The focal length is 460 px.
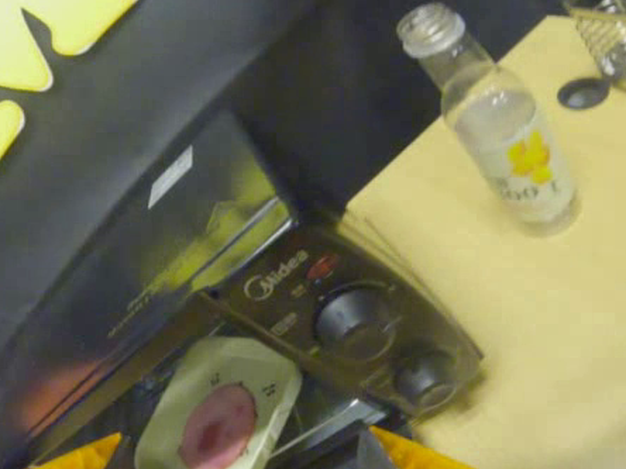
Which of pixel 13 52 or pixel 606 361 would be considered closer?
pixel 606 361

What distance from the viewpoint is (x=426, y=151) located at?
1.648 feet

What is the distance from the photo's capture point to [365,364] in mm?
209

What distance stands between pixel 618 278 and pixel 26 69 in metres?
0.64

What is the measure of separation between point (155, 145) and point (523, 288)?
1.461ft

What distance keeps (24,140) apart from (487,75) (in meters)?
0.51

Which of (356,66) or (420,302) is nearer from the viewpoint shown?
(420,302)

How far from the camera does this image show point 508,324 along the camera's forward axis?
0.29 m

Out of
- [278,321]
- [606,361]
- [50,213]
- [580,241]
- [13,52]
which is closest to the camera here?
[278,321]

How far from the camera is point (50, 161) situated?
0.49 meters

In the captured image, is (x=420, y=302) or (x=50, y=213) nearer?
(x=420, y=302)

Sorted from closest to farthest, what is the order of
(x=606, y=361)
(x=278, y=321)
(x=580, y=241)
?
(x=278, y=321), (x=606, y=361), (x=580, y=241)

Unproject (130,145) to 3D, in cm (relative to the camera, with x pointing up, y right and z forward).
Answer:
(12.9, -22.1, 51.7)

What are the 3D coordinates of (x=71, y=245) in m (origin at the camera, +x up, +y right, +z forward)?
(-0.013, -0.318, 0.536)

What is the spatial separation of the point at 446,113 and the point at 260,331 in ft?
0.64

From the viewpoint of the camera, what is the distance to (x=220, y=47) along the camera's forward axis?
0.50 m

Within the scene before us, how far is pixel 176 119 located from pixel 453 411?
0.46m

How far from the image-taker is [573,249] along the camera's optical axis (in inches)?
11.67

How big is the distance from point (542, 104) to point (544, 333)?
282 mm

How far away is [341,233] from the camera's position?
0.19 metres

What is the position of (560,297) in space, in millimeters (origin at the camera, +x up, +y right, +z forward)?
(-45, 177, 280)

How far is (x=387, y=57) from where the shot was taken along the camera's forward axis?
554 mm

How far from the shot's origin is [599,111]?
351 mm
